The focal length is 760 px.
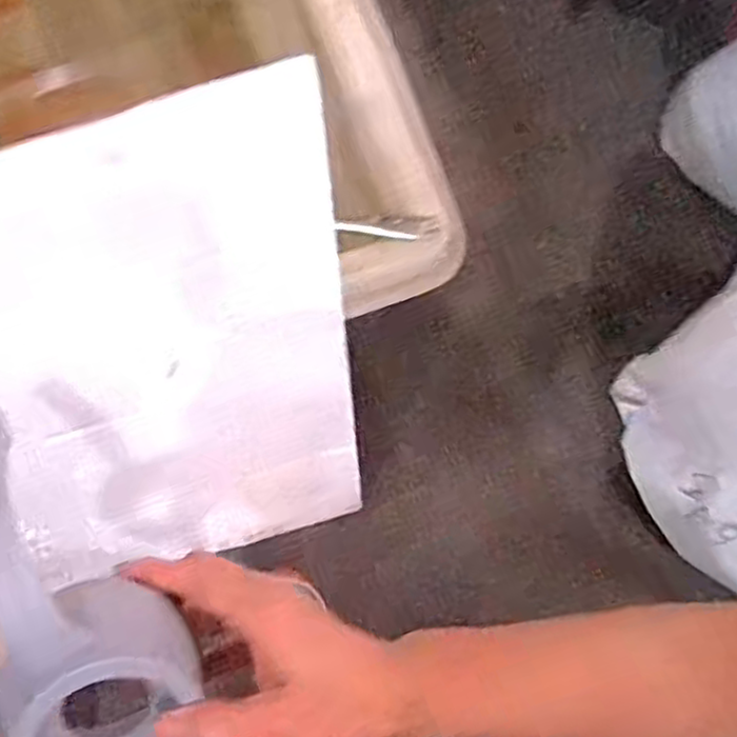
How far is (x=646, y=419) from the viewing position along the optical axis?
87.5cm

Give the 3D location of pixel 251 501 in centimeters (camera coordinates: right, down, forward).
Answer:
(-12.8, 14.1, 81.0)

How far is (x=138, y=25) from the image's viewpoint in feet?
2.91

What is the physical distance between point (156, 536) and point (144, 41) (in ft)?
1.95

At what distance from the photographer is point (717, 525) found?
770 mm

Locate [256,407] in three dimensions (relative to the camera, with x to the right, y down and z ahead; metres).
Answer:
(-0.111, 0.038, 0.733)

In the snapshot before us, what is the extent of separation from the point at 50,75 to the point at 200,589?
2.412 ft

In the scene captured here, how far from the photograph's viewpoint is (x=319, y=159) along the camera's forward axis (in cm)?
51.9

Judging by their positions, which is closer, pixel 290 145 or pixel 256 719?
pixel 256 719

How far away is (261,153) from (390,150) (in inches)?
9.69

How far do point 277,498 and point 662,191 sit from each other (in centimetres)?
59.2

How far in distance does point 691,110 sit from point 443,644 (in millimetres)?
809

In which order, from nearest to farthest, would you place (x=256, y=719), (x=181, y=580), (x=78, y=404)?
(x=256, y=719)
(x=181, y=580)
(x=78, y=404)

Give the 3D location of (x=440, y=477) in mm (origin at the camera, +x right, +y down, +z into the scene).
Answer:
(81, 128, 931)

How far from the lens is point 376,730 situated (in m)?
0.35

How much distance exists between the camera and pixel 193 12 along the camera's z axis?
89.4 centimetres

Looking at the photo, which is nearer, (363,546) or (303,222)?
(303,222)

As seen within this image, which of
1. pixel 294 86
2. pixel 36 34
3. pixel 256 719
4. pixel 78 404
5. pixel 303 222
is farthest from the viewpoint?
pixel 36 34

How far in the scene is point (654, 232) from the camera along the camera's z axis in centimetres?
96.5

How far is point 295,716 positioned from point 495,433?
619 millimetres

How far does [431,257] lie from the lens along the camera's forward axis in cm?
69.7

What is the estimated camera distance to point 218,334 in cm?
63.0
